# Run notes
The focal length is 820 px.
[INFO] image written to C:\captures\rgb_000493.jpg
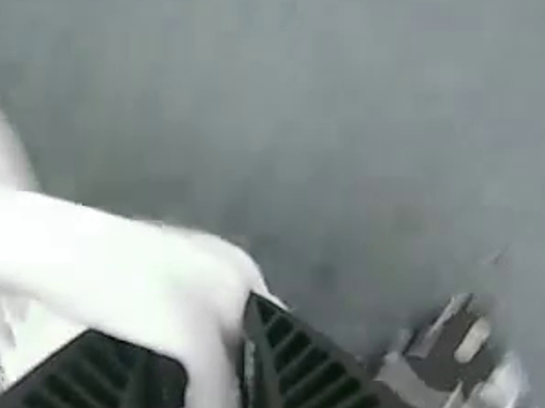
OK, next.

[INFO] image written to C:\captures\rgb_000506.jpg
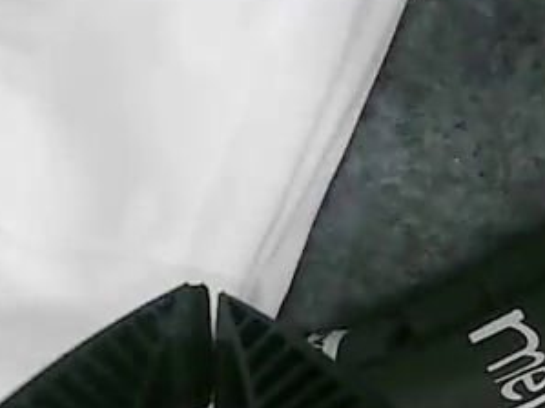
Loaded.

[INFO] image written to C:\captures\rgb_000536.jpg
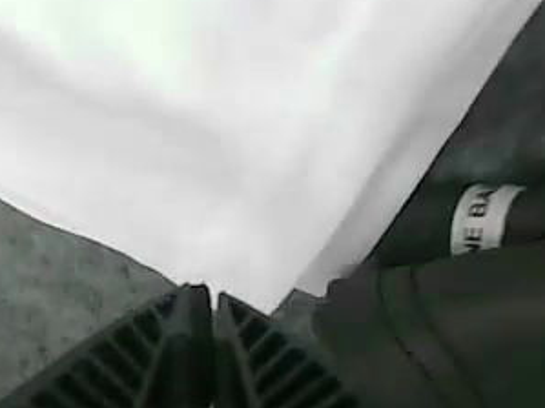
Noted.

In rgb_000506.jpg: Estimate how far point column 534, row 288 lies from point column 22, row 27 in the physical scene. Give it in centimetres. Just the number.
12.4
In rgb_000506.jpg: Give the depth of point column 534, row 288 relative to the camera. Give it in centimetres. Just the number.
18.0
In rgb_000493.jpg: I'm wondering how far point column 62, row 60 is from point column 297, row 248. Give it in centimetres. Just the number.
14.3
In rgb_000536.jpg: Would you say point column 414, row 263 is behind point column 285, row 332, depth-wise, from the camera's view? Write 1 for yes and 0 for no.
1
